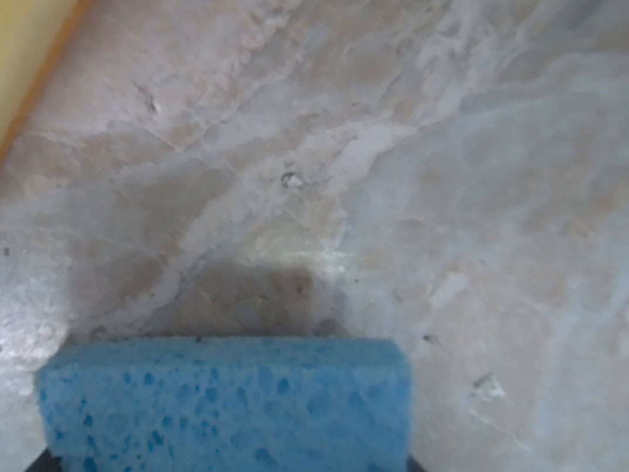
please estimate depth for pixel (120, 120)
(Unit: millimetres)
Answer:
It's about 75 mm away.
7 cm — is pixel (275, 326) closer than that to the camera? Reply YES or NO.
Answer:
NO
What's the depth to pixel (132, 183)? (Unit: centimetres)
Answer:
Around 7.8 cm.
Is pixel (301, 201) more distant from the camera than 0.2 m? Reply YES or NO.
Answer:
NO
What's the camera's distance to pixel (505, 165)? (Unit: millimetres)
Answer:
I'd say 104 mm.
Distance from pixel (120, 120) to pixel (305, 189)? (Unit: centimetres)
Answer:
roughly 4.3 cm
